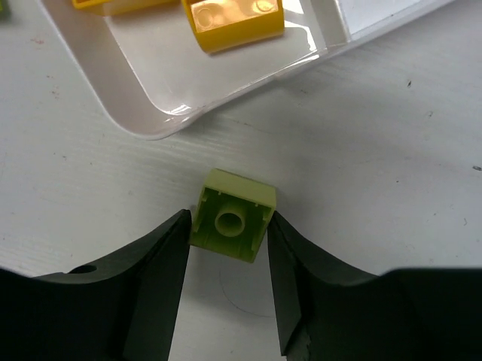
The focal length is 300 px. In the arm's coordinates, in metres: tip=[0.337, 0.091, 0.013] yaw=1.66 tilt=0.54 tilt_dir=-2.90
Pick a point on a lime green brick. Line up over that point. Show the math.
Lime green brick: at (233, 225)
Where the gripper would land: (228, 217)
Error right in the image ≈ 0.003 m
Error up in the image ≈ 0.002 m
Image right, in the arm's axes = (cos(yaw), sin(yaw)) = (cos(1.66), sin(1.66)) = (-0.089, 0.996)
Image up, in the arm's axes = (-sin(yaw), cos(yaw)) = (-0.996, -0.089)
Move = error right * image right + error up * image up = 0.003 * (-0.089, 0.996) + 0.002 * (-0.996, -0.089) = (-0.002, 0.003) m
New position = tip + move = (0.337, 0.091) + (-0.002, 0.003) = (0.335, 0.094) m
Length of the move = sqrt((-0.002)^2 + 0.003^2) = 0.004 m
Lined up before moving (within 0.02 m)? 0.004 < 0.02, so yes
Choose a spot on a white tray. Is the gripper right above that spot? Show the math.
White tray: at (143, 120)
Where the gripper would land: (228, 217)
Error right in the image ≈ -0.036 m
Error up in the image ≈ 0.049 m
Image right, in the arm's axes = (cos(yaw), sin(yaw)) = (cos(1.66), sin(1.66)) = (-0.089, 0.996)
Image up, in the arm's axes = (-sin(yaw), cos(yaw)) = (-0.996, -0.089)
Move = error right * image right + error up * image up = -0.036 * (-0.089, 0.996) + 0.049 * (-0.996, -0.089) = (-0.046, -0.040) m
New position = tip + move = (0.337, 0.091) + (-0.046, -0.040) = (0.291, 0.051) m
Length of the move = sqrt((-0.046)^2 + (-0.040)^2) = 0.061 m
Lined up (within 0.02 m)? 0.061 >= 0.02, so no
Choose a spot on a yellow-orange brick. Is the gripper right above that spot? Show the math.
Yellow-orange brick: at (233, 22)
Where the gripper would land: (228, 217)
Error right in the image ≈ 0.006 m
Error up in the image ≈ 0.085 m
Image right, in the arm's axes = (cos(yaw), sin(yaw)) = (cos(1.66), sin(1.66)) = (-0.089, 0.996)
Image up, in the arm's axes = (-sin(yaw), cos(yaw)) = (-0.996, -0.089)
Move = error right * image right + error up * image up = 0.006 * (-0.089, 0.996) + 0.085 * (-0.996, -0.089) = (-0.085, -0.002) m
New position = tip + move = (0.337, 0.091) + (-0.085, -0.002) = (0.252, 0.089) m
Length of the move = sqrt((-0.085)^2 + (-0.002)^2) = 0.085 m
Lined up (within 0.02 m)? 0.085 >= 0.02, so no
